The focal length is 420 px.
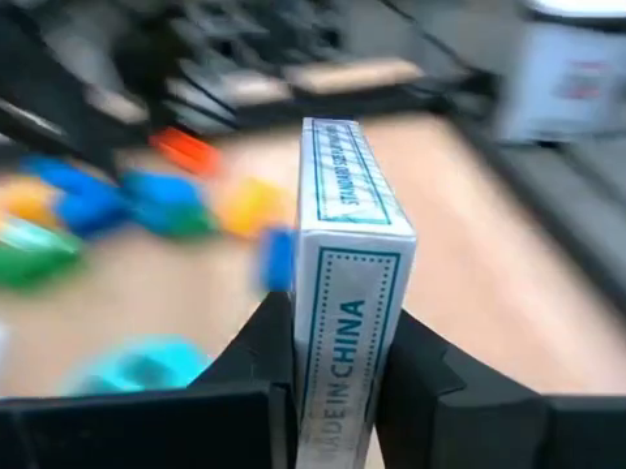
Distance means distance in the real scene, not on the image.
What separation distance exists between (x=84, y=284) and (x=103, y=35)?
0.877ft

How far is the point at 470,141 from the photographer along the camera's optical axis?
49.1 cm

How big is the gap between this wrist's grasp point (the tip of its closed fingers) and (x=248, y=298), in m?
0.250

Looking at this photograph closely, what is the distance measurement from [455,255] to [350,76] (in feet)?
1.216

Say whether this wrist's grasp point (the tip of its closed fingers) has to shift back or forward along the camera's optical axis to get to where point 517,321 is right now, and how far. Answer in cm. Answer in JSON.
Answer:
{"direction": "forward", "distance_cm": 21.5}

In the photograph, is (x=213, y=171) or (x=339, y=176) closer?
(x=339, y=176)

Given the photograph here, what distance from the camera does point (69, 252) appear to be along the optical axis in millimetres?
373

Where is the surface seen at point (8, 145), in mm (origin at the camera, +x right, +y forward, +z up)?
(-392, 518, 115)

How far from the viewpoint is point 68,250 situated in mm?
372

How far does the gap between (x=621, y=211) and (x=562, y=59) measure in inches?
25.05

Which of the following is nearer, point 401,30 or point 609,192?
point 609,192

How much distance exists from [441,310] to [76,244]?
13.40 inches

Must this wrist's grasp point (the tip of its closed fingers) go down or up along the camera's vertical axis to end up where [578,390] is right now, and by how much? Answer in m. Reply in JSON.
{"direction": "down", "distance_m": 0.084}

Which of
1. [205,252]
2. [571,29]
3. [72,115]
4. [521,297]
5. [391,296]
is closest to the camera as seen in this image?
[391,296]

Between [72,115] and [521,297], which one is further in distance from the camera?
[521,297]

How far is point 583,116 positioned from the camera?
188.9 cm

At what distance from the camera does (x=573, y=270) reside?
35.7cm

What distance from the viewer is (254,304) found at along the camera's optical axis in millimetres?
346

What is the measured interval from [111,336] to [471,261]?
0.307 metres

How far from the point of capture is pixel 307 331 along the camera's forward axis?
73 mm

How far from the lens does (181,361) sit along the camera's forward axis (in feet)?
0.722

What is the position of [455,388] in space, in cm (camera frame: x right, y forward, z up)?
(2.0, 6.1, -2.2)

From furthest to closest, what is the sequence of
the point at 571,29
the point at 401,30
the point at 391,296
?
1. the point at 401,30
2. the point at 571,29
3. the point at 391,296

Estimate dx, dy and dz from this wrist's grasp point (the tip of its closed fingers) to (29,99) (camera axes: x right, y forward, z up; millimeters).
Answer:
(-114, 45, 71)

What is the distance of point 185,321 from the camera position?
1.099 feet

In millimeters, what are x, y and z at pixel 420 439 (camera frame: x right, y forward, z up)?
(16, 64, -31)

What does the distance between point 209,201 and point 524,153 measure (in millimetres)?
1878
